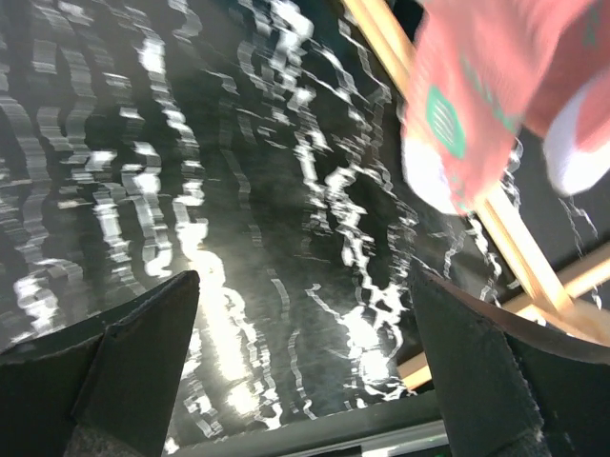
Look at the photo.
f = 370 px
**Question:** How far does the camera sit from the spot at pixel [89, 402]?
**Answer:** 8 cm

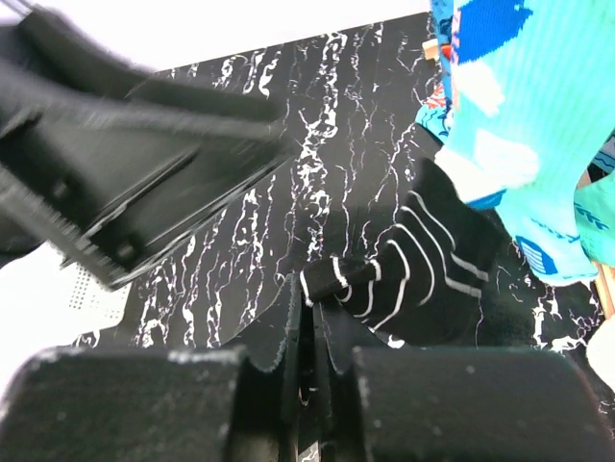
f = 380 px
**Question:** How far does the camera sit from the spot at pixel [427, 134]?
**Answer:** 54 cm

